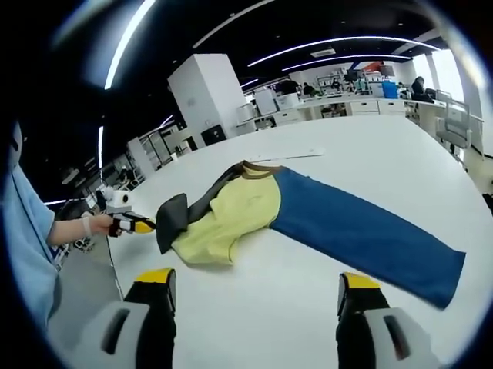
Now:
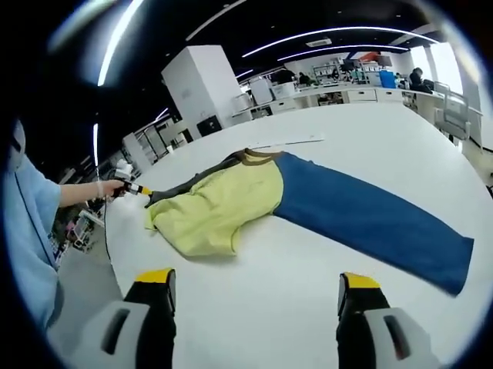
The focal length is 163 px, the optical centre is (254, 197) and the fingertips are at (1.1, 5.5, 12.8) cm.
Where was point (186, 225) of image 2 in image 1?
[189, 235]
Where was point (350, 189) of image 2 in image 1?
[345, 205]
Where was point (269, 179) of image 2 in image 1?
[267, 193]
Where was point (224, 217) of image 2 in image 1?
[223, 229]
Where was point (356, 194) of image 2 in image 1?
[350, 210]
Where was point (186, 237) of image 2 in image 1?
[188, 246]
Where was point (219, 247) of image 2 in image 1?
[217, 256]
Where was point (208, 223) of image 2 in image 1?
[208, 233]
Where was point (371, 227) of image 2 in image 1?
[363, 243]
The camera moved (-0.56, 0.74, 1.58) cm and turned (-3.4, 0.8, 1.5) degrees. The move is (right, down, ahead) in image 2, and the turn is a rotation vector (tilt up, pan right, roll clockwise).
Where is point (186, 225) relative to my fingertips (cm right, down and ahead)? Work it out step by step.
Match in image 1: (189, 235)
Lens distortion: small
With the camera's turn undone = (189, 235) rotated by (3.4, -0.8, -1.5) degrees = (188, 227)
Parallax in x = 188 − 186 = 2 px, too small to triangulate
Estimated depth ≈ 28.6 cm
Right of the camera ≈ -12.9 cm
Down from the camera ≈ 5.3 cm
From the fingertips = (right, down, depth) − fingertips = (-12.9, 5.3, 28.6) − (1.1, 5.5, 12.8) = (-14.0, -0.2, 15.8) cm
Between the fingers? no
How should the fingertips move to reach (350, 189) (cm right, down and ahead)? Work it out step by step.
Match in image 1: (345, 205)
Lens distortion: too large to triangulate
Estimated depth ≈ 22.1 cm
Right of the camera ≈ 14.8 cm
Down from the camera ≈ -1.3 cm
From the fingertips = (right, down, depth) − fingertips = (14.8, -1.3, 22.1) − (1.1, 5.5, 12.8) = (13.7, -6.8, 9.3) cm
Between the fingers? no
